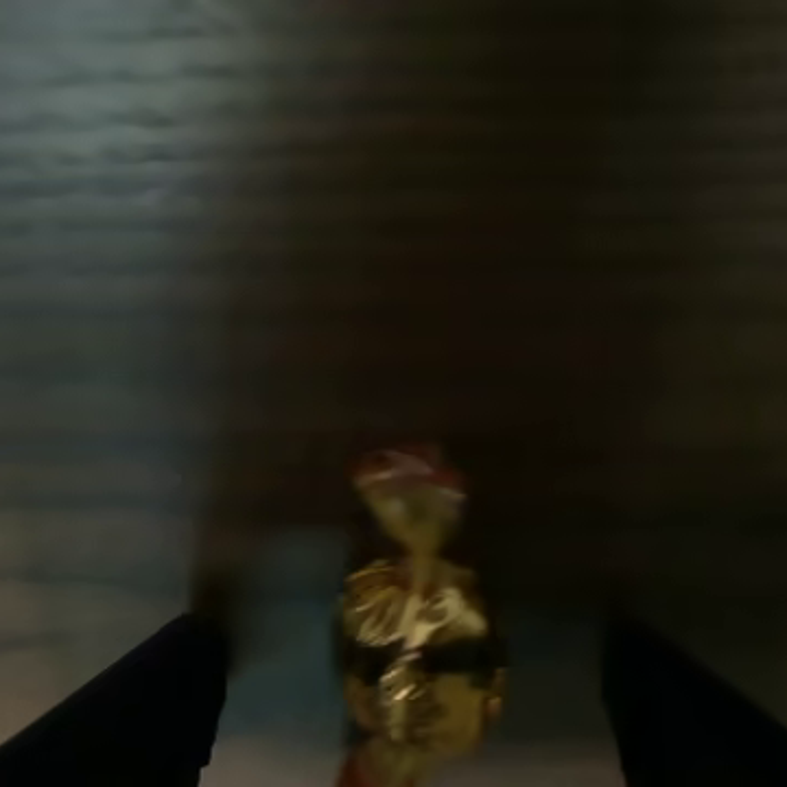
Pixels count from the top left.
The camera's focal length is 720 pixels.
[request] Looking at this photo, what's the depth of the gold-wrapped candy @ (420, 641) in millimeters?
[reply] 81 millimeters
